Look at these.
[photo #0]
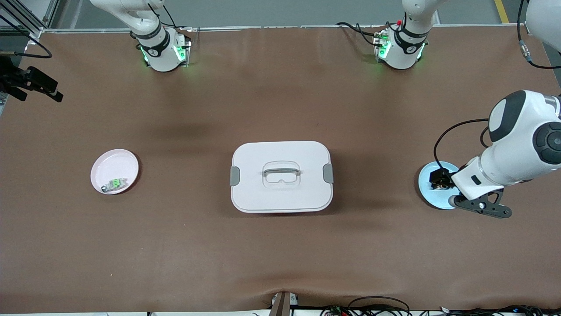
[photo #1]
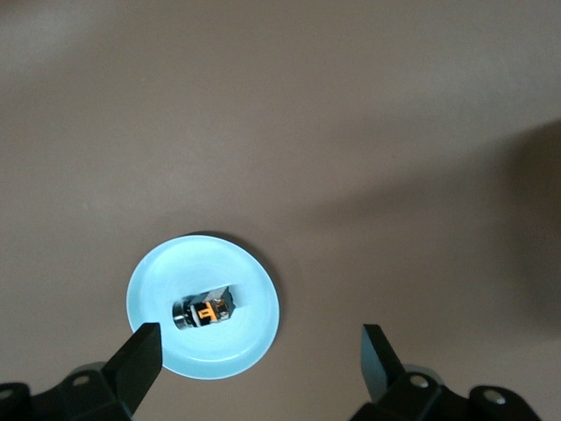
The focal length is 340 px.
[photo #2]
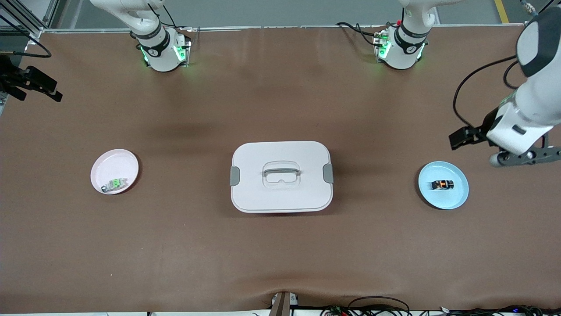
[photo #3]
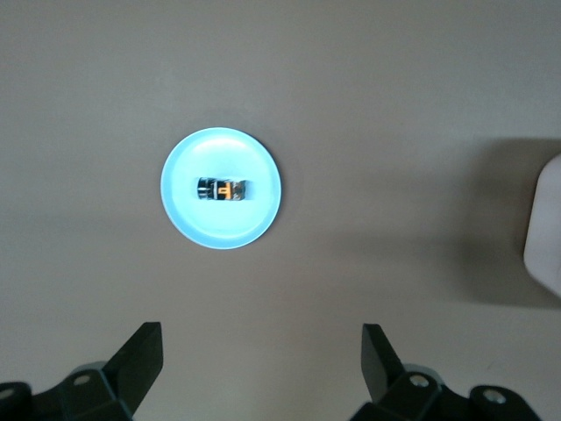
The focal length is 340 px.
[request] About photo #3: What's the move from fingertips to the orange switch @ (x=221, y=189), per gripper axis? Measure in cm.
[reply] left 8.0 centimeters, up 6.9 centimeters, forward 33.6 centimeters
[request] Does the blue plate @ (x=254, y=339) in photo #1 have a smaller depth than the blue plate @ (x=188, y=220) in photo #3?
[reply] yes
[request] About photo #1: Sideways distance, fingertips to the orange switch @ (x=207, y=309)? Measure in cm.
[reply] left 7.6 centimeters
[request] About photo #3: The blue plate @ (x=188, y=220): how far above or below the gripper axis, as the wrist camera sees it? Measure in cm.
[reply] up 1.9 centimeters
